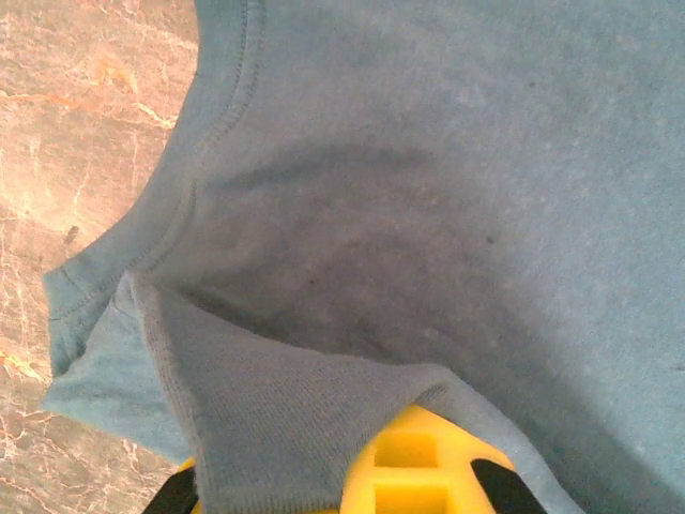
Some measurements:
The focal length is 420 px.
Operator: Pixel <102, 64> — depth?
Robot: 0.17m.
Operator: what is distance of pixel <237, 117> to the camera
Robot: 0.17m.
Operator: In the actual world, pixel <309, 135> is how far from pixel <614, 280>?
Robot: 0.13m.
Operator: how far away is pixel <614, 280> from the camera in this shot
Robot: 0.16m.
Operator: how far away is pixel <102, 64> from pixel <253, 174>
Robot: 0.08m.
